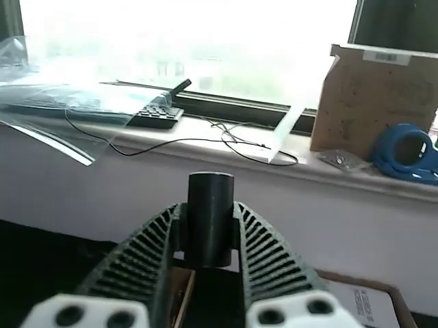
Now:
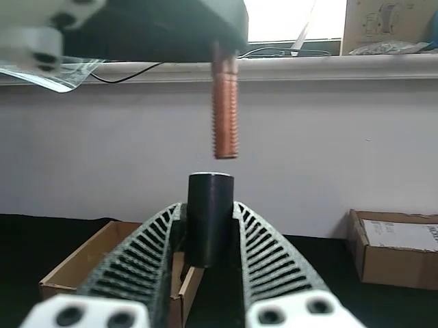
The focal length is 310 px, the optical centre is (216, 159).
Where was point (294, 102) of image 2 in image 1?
[269, 182]
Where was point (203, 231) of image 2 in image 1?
moved
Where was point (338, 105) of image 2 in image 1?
[301, 191]
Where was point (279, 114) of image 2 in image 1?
[257, 189]
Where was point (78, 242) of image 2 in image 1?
[89, 265]
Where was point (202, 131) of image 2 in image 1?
hidden
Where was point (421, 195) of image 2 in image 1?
[353, 262]
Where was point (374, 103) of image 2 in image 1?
[327, 194]
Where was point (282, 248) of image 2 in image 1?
on the gripper
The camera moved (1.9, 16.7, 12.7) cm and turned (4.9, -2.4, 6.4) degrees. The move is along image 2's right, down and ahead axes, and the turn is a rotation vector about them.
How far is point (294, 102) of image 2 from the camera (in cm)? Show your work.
In image 1: (269, 182)
Lens distortion: small
Corrected for the turn = (269, 182) rotated by (-4.9, 2.4, -6.4) degrees = (287, 202)
Shift in y = 202 - 102 = 100 px
Pixels from centre = 202 - 159 = 43 px
Depth = (focal length * move down - pixels from centre * move ahead) / shift = (310 * 16.7 - 43 * 12.7) / 100 = (5177 - 546.1) / 100 = 4630.9 / 100 = 46.3 cm
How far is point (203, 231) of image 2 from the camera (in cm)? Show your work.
In image 1: it moved, so can't triangulate
Estimated depth ≈ 12.4 cm
